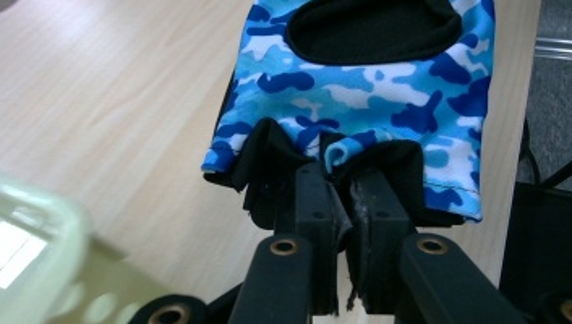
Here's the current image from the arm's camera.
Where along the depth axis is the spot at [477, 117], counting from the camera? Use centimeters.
9.3 cm

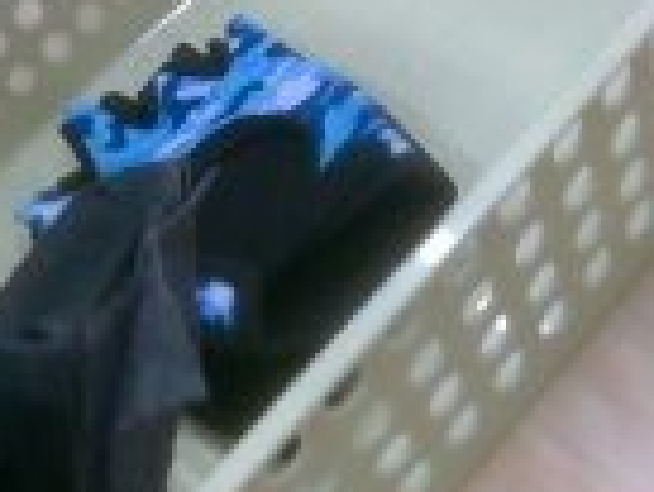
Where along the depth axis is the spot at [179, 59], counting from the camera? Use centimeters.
30.6 cm

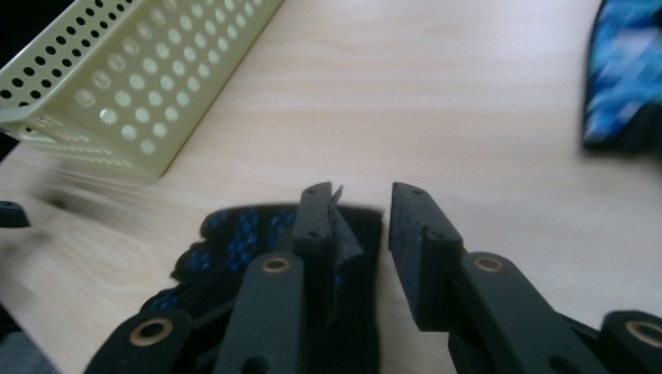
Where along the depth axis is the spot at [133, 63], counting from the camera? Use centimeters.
21.8 cm

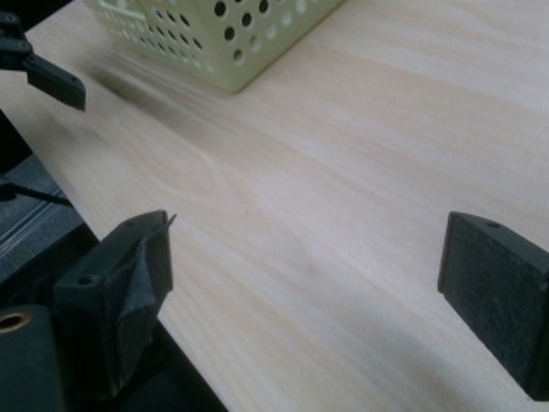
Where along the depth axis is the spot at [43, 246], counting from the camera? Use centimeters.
116.9 cm

